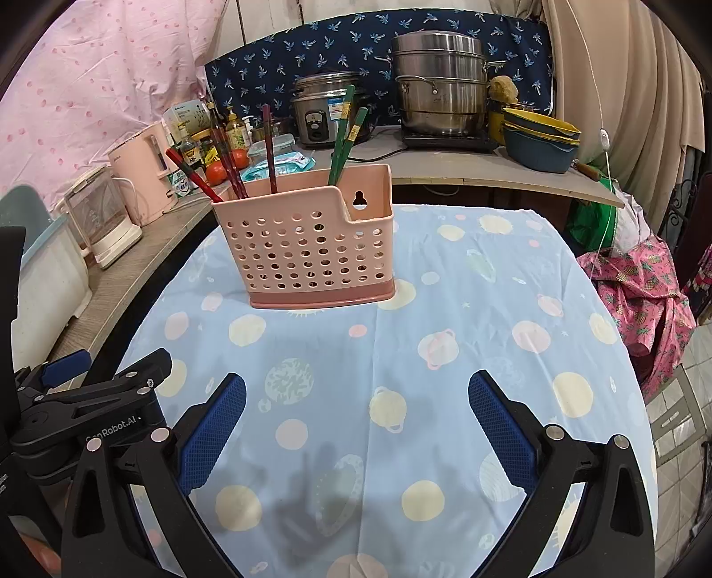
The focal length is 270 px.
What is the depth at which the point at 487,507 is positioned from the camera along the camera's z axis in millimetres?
152

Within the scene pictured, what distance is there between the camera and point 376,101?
0.90 meters

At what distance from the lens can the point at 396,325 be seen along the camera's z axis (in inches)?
11.61

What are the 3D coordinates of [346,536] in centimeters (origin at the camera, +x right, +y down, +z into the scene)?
(-0.9, 18.2, 15.3)

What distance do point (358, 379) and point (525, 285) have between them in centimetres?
24.6

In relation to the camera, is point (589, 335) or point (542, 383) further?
point (589, 335)

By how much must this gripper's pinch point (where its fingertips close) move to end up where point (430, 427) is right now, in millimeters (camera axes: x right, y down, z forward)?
(61, 73, 82)

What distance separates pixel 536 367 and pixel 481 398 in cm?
19.7

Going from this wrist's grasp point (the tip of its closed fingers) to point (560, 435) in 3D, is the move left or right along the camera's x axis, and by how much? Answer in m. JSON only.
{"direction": "right", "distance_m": 0.058}

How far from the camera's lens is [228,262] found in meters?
0.41

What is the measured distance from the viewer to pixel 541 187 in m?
0.49

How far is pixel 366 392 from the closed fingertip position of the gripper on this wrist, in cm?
12.4

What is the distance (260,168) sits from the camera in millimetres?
620

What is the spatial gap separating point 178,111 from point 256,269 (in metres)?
1.04

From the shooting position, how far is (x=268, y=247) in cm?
27.5

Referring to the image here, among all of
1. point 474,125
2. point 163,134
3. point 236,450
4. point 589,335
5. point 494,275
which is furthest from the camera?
point 474,125

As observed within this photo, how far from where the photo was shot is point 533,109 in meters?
0.61

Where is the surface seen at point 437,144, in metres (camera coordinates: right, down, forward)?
(0.220, -0.425, 0.652)

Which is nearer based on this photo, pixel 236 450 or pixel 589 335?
pixel 236 450

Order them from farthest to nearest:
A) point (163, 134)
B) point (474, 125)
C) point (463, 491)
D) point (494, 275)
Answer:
point (474, 125) → point (163, 134) → point (494, 275) → point (463, 491)

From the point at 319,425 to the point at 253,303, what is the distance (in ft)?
0.60

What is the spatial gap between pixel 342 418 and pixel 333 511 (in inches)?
3.35

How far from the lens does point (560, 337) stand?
9.87 inches

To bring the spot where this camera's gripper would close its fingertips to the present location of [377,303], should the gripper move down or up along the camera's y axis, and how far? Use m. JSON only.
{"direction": "up", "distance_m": 0.031}

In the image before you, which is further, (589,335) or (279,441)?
(589,335)

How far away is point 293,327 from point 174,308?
209mm

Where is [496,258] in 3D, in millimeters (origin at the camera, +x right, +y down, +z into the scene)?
(200, -59, 360)
